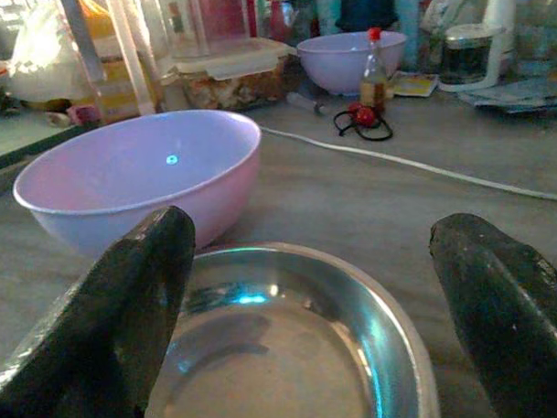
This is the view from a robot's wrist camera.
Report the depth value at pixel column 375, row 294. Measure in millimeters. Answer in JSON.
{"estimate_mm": 159}
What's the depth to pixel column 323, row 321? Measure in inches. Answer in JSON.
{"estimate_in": 7.2}
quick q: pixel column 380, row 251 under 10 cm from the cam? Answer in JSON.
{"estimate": false}
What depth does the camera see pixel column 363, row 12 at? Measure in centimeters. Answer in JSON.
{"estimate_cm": 54.8}
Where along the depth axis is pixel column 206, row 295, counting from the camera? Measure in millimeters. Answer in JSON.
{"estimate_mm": 196}
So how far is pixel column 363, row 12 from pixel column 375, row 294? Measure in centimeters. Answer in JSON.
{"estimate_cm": 51.7}
